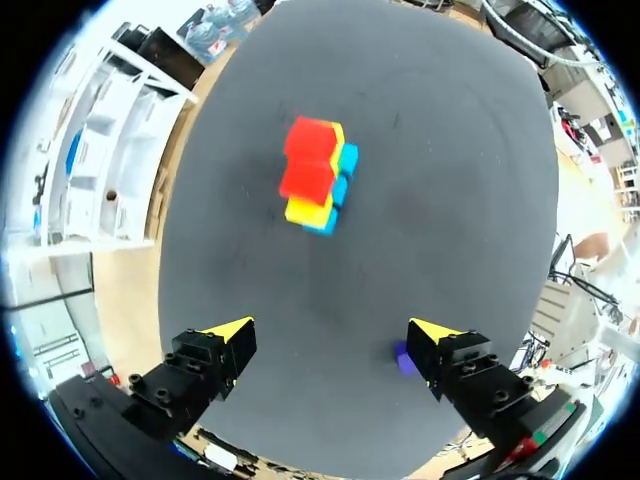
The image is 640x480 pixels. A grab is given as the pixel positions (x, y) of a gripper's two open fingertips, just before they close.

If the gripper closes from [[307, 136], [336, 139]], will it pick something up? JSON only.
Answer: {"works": false, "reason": "too_narrow"}

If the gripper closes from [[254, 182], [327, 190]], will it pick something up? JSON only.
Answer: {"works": false, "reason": "slips"}

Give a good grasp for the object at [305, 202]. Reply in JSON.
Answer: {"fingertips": [[283, 166], [343, 174]]}

